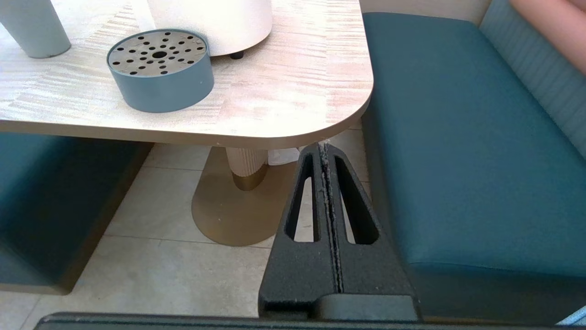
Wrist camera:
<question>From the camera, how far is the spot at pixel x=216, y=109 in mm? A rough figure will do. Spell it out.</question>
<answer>Three hundred seventy-six millimetres</answer>
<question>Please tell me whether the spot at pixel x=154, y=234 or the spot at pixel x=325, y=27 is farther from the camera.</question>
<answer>The spot at pixel x=154, y=234</answer>
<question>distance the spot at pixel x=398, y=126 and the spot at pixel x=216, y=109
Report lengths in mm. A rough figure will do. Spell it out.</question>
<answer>Six hundred three millimetres</answer>
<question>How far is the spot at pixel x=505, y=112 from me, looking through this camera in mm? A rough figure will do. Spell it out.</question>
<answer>Eight hundred seventy-five millimetres</answer>
